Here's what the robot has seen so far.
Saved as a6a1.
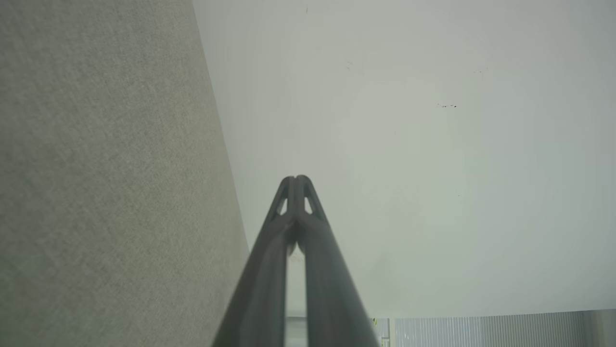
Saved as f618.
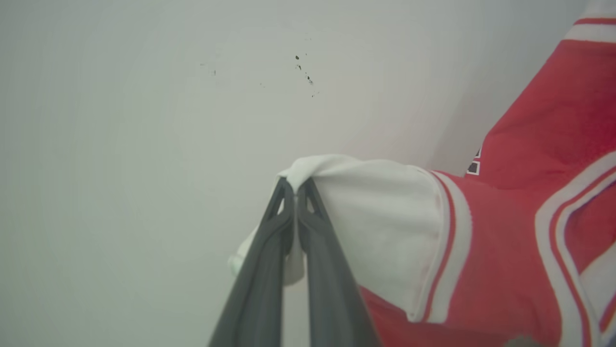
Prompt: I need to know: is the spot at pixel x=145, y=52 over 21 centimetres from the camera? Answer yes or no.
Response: Yes.

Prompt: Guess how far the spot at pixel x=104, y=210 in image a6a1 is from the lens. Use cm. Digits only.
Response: 15.2

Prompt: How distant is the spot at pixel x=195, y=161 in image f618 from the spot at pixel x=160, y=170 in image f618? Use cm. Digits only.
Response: 4.4

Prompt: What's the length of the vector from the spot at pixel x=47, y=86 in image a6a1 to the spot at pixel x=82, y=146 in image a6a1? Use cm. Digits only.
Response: 3.7

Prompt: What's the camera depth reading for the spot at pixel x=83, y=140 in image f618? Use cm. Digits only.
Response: 26.6

